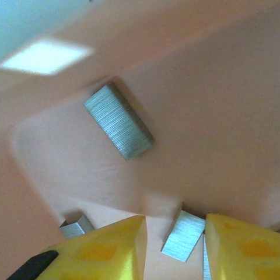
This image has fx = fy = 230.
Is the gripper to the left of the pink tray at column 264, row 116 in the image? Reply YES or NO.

YES.

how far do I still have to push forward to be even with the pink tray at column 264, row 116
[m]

0.005 m.

